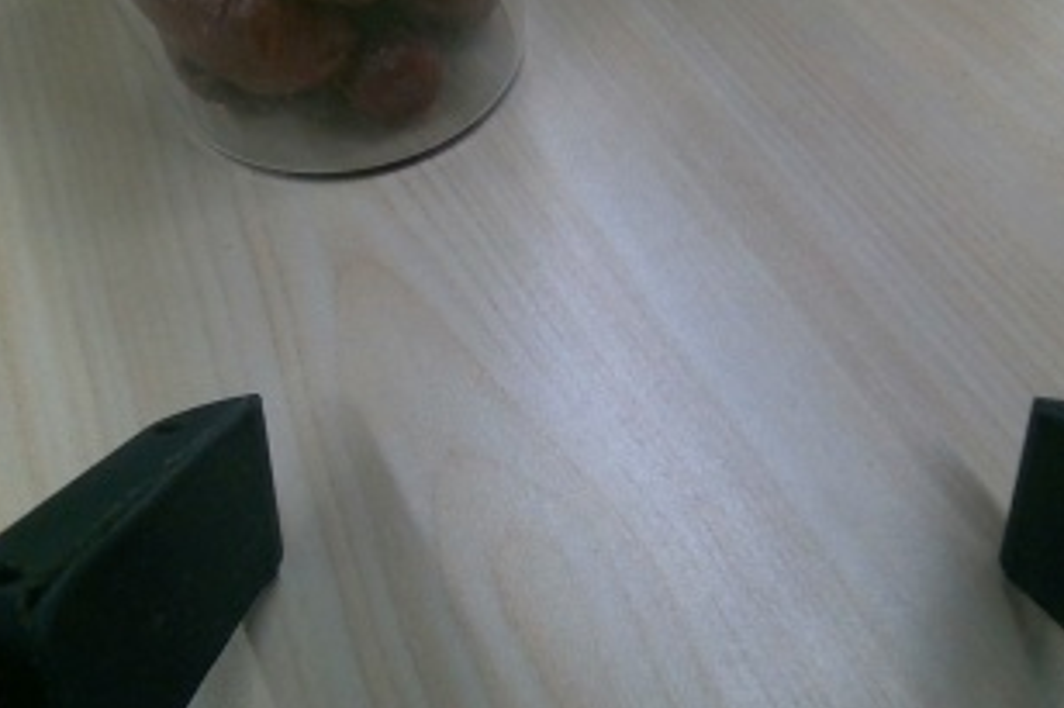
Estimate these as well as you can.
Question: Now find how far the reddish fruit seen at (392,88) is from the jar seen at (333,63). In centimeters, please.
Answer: 1.0 centimeters

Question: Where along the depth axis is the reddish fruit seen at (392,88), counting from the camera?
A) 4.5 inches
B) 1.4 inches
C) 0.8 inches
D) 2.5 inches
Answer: A

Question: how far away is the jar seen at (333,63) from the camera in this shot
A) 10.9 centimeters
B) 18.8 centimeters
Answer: A

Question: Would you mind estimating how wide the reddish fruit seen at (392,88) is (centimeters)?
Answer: 1.3 centimeters

